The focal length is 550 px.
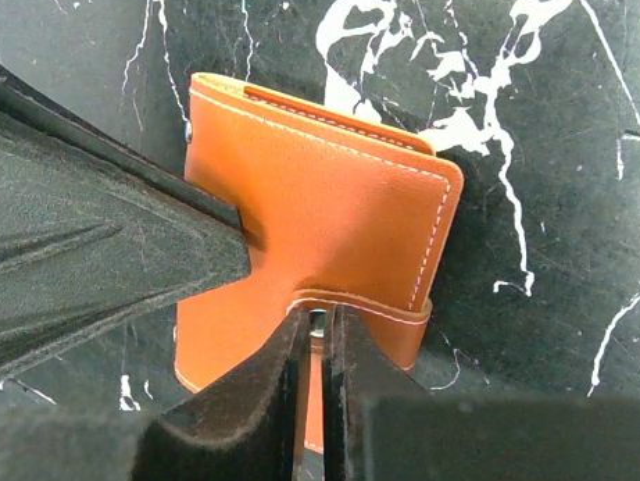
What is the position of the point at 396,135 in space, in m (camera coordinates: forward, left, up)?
(0.142, -0.020, 0.027)

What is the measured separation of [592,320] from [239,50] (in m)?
0.121

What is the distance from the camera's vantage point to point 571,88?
0.123 m

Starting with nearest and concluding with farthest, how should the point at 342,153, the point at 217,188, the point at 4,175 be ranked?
the point at 4,175 → the point at 342,153 → the point at 217,188

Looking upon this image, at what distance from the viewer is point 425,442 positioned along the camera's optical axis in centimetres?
3.3

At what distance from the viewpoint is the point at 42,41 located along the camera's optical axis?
186 mm

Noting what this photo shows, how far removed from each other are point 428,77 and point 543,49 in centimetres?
2.8

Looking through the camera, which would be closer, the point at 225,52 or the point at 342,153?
the point at 342,153

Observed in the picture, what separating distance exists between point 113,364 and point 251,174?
133 millimetres

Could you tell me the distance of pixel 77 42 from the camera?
0.590 feet

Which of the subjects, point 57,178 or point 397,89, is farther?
point 397,89

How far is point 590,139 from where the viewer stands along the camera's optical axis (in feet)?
0.409

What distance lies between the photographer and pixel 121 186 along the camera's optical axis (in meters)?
0.123

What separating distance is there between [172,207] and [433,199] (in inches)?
2.43

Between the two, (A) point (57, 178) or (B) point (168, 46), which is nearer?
(A) point (57, 178)

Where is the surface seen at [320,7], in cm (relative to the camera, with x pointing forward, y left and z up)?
(14.1, 0.0, 6.0)

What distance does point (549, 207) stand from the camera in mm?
134

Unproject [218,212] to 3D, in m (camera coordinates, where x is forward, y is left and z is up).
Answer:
(0.149, 0.027, 0.008)

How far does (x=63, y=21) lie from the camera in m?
0.179

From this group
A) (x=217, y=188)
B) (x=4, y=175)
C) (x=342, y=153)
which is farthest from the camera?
(x=217, y=188)

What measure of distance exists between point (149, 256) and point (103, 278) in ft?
0.038

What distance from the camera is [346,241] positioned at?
0.142 meters
